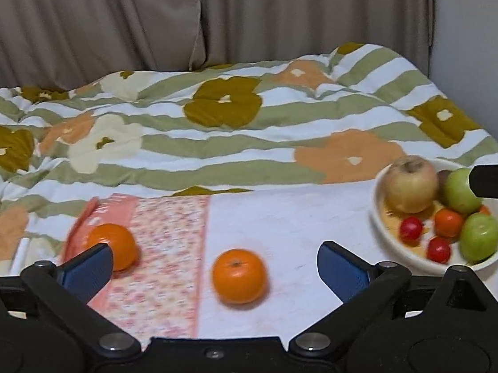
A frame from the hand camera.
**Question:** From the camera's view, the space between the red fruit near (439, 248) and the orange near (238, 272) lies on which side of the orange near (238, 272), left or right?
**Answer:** right

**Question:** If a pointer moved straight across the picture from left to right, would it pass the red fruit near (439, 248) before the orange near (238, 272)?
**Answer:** no

